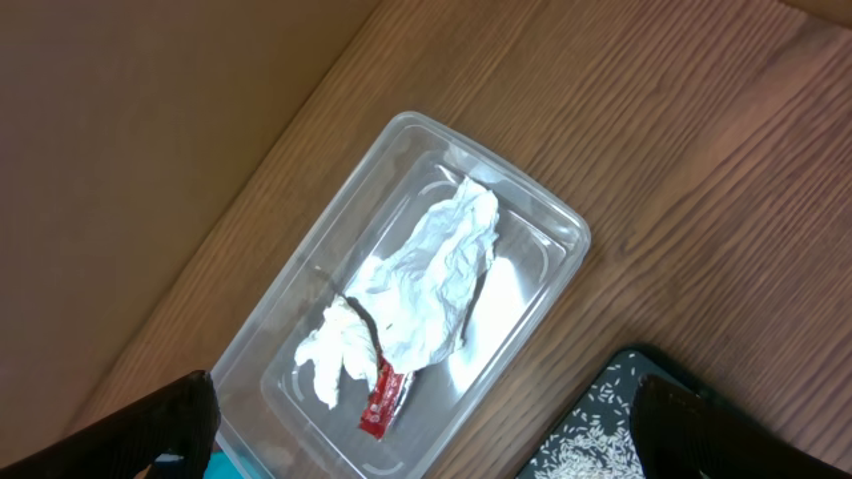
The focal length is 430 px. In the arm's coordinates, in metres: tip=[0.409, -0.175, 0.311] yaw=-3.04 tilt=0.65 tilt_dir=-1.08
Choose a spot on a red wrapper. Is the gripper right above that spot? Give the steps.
Red wrapper: at (384, 399)
Spot straight below the gripper: (519, 330)
Error right in the picture ≈ -0.119 m
Error up in the picture ≈ -0.061 m
Picture right, in the arm's axes = (cos(yaw), sin(yaw)) = (cos(-3.04), sin(-3.04)) = (-0.995, -0.101)
Picture up, in the arm's axes = (-sin(yaw), cos(yaw)) = (0.101, -0.995)
Move = error right × picture right + error up × picture up = -0.119 × (-0.995, -0.101) + (-0.061) × (0.101, -0.995) = (0.112, 0.073) m
New position = tip + move = (0.409, -0.175) + (0.112, 0.073) = (0.521, -0.102) m
Length of the move = √(0.112² + 0.073²) = 0.134 m
Lined up (within 0.02 m)? 0.134 ≥ 0.02, so no
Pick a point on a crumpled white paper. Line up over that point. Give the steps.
Crumpled white paper: at (426, 272)
Spot straight below the gripper: (519, 330)
Error right in the picture ≈ -0.075 m
Error up in the picture ≈ 0.052 m
Picture right, in the arm's axes = (cos(yaw), sin(yaw)) = (cos(-3.04), sin(-3.04)) = (-0.995, -0.101)
Picture up, in the arm's axes = (-sin(yaw), cos(yaw)) = (0.101, -0.995)
Move = error right × picture right + error up × picture up = -0.075 × (-0.995, -0.101) + 0.052 × (0.101, -0.995) = (0.080, -0.044) m
New position = tip + move = (0.409, -0.175) + (0.080, -0.044) = (0.489, -0.219) m
Length of the move = √(0.080² + (-0.044)²) = 0.091 m
Lined up already (within 0.02 m)? 0.091 ≥ 0.02, so no
